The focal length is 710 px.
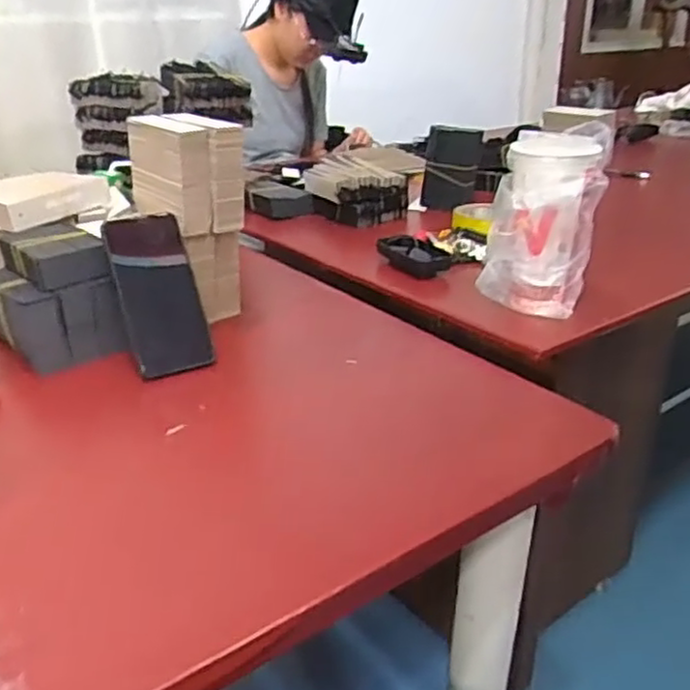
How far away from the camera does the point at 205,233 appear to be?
74.5 cm

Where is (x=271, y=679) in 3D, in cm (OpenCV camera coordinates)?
(-12.3, 55.7, 118.0)

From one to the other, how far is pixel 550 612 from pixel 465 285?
761 millimetres

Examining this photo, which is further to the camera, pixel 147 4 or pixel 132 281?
pixel 147 4

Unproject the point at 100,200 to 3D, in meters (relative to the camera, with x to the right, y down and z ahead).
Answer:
(-0.292, -0.173, 0.849)

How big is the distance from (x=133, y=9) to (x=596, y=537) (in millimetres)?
1741

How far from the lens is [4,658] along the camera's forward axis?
392 mm

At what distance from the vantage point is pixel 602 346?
3.984 ft

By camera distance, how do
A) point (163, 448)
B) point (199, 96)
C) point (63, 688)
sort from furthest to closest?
point (199, 96)
point (163, 448)
point (63, 688)

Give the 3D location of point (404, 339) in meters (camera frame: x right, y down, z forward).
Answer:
(0.071, -0.006, 0.850)

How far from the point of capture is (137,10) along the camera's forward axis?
1906 mm

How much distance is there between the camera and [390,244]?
0.885 meters

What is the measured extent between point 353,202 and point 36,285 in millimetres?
497

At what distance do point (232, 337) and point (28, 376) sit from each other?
296mm

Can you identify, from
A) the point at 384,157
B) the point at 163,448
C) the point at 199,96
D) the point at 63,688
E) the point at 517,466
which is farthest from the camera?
the point at 384,157

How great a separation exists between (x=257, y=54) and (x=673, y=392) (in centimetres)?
118.0

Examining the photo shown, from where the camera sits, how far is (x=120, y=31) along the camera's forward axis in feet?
6.225

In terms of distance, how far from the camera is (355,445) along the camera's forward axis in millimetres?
687

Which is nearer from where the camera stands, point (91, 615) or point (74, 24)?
point (91, 615)

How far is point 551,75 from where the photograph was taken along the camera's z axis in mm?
2687

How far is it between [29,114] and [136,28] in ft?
1.210

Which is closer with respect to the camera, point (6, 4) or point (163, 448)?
point (163, 448)

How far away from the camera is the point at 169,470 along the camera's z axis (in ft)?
2.173
